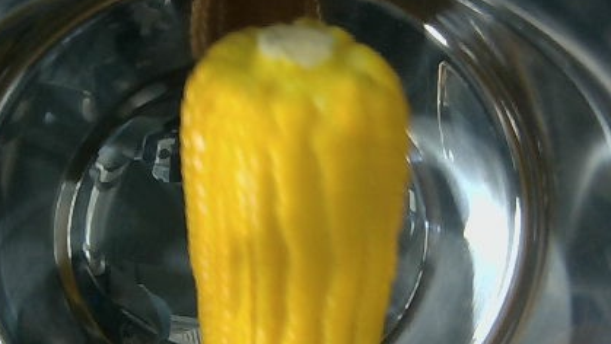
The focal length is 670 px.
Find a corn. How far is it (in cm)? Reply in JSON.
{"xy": [295, 111], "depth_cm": 14.4}
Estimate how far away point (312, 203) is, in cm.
15.0
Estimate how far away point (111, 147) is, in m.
0.231
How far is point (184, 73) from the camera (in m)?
0.223
